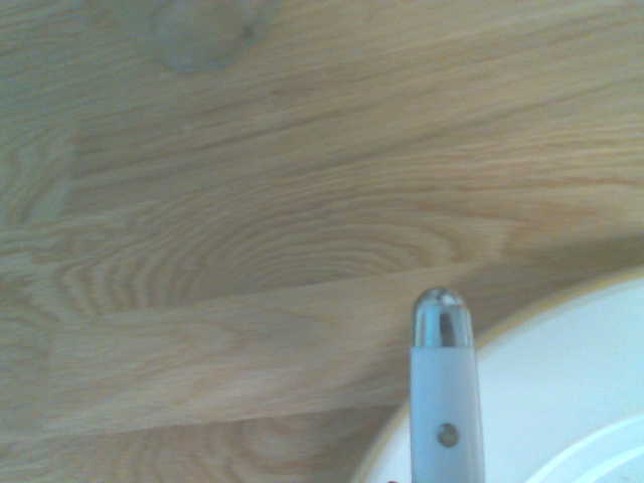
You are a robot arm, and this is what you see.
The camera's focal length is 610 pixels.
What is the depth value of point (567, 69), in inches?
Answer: 9.1 inches from the camera.
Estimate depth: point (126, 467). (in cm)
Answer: 24.8 centimetres from the camera.
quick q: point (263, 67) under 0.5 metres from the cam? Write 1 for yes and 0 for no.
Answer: 1
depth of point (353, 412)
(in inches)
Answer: Estimated at 8.8 inches.
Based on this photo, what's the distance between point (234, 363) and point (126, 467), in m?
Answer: About 0.061 metres, straight-line.
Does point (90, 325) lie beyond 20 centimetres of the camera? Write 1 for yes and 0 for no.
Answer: 1
